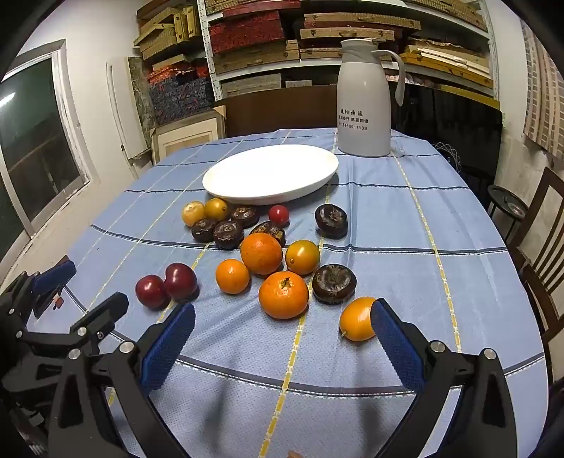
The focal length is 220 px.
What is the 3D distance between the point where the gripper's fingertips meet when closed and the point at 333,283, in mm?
80

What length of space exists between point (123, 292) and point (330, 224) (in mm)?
298

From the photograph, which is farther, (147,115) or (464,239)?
(147,115)

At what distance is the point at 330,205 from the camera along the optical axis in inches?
10.71

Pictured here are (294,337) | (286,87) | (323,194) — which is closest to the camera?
(294,337)

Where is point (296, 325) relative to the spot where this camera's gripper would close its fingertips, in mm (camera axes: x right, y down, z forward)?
(11, 42, 59)

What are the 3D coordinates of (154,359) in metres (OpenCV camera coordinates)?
(-0.049, 0.045, 0.063)

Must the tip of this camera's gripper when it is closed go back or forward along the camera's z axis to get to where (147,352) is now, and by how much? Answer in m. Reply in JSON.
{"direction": "back", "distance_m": 0.067}

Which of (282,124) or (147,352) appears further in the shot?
(282,124)

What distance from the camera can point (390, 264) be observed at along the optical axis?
0.224 meters

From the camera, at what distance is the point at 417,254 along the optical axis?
0.748 feet

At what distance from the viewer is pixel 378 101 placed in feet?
1.230

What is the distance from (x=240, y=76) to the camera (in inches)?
41.53

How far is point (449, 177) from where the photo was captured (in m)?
0.340

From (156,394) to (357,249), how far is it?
269mm

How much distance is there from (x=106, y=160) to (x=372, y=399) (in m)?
1.662

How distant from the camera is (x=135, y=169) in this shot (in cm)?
126.7

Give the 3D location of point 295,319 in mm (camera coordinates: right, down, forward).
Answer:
(12, 73, 193)

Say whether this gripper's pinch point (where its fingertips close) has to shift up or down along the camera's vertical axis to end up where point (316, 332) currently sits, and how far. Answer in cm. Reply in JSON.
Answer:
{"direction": "down", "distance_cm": 4.6}

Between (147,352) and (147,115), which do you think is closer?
(147,352)

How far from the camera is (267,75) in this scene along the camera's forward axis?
40.83 inches

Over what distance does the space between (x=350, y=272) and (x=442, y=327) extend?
4.40 inches

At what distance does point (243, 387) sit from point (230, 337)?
5.1cm

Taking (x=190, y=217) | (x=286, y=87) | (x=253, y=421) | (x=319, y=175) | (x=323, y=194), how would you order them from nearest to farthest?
1. (x=253, y=421)
2. (x=190, y=217)
3. (x=323, y=194)
4. (x=319, y=175)
5. (x=286, y=87)

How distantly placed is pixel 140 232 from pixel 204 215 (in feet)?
0.514

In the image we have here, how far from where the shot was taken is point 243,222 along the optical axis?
0.300m

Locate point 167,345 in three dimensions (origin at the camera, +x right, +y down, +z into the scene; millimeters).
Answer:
(-49, 44, 74)
